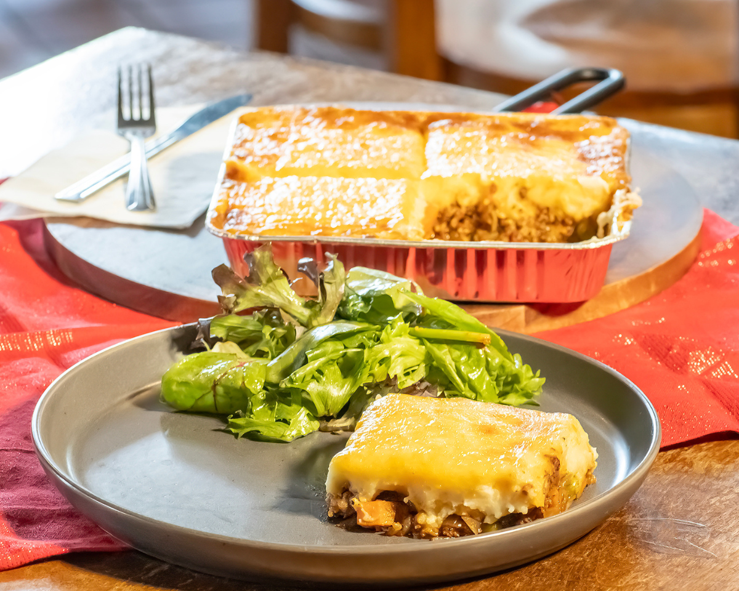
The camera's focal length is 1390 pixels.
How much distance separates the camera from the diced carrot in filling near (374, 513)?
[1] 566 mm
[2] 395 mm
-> 1
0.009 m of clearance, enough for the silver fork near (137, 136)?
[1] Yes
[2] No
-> 2
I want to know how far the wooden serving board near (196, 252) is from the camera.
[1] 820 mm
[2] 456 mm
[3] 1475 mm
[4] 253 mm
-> 1
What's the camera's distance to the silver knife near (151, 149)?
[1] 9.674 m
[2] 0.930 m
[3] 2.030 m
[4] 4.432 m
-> 2
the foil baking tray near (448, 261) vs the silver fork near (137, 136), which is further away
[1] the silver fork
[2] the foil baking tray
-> 1
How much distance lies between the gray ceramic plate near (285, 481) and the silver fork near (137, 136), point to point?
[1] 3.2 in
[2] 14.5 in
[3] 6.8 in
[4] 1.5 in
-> 2
